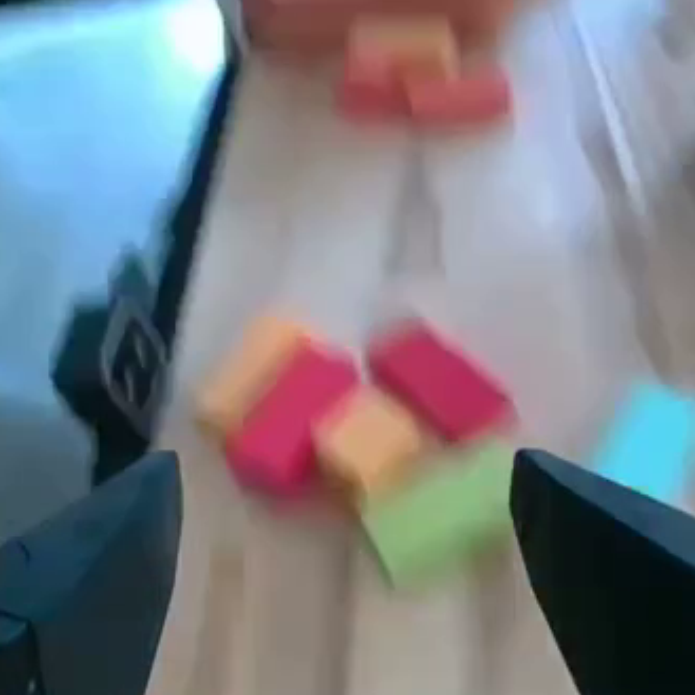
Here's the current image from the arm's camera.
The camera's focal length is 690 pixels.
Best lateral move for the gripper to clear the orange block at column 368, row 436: left.
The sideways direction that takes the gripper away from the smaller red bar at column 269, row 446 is right.
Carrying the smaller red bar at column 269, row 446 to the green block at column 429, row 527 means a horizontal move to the right in the frame.
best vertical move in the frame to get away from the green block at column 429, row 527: up
